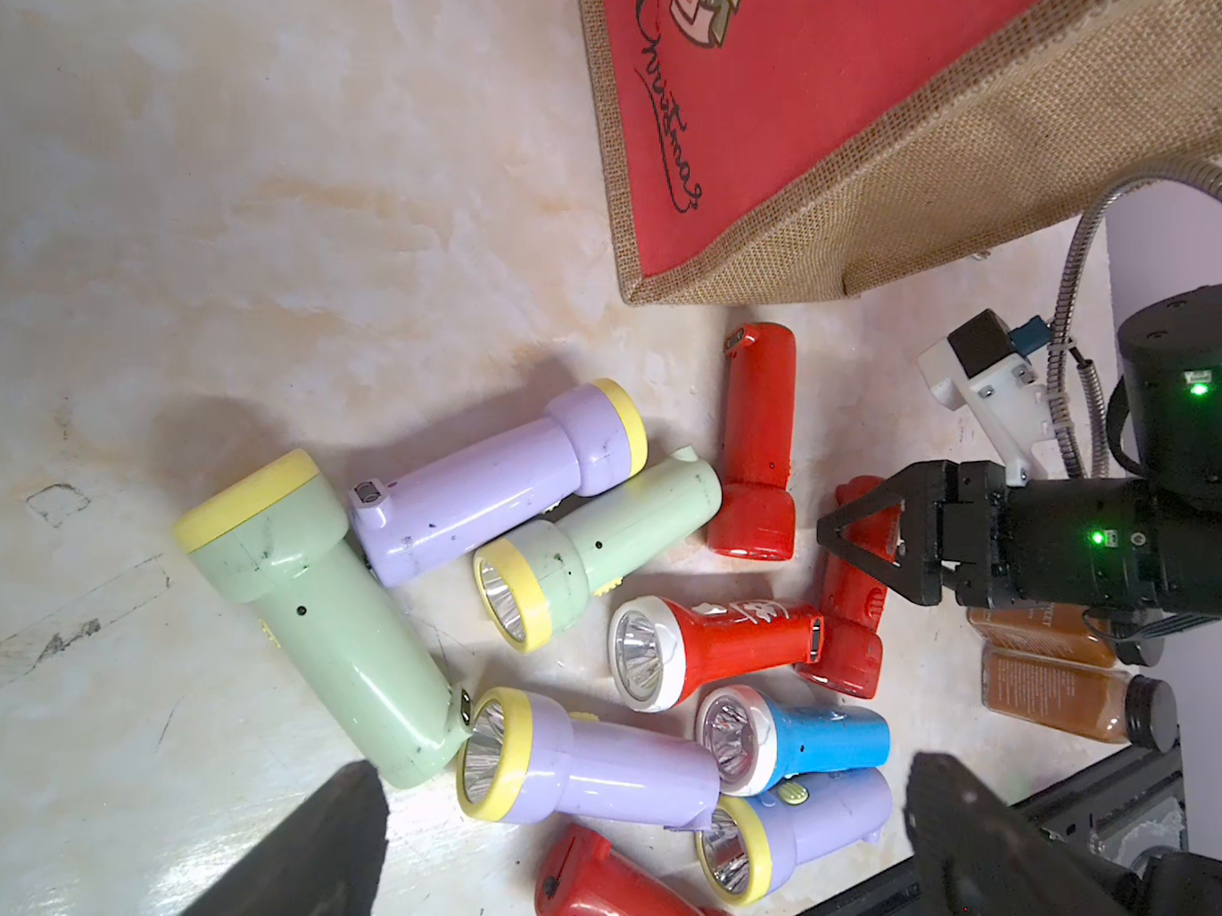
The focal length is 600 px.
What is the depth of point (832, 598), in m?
0.351
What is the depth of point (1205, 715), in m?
0.639
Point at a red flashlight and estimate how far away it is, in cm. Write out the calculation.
Location: (750, 532)
Opposite edges: (748, 559), (771, 323)
Apparent span = √((771 - 748)² + (559 - 323)²) = 237 px
Physical span ≈ 12.1 cm
Depth = focal length × physical span / apparent span = 600 × 12.1 / 237 = 30.6 cm
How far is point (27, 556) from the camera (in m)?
0.190
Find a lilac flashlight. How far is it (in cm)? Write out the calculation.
Location: (429, 517)
Opposite edges: (360, 542), (639, 419)
Apparent span = √((639 - 360)² + (542 - 419)²) = 305 px
Physical span ≈ 11.9 cm
Depth = focal length × physical span / apparent span = 600 × 11.9 / 305 = 23.4 cm
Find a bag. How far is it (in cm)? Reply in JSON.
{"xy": [862, 112], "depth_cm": 19.9}
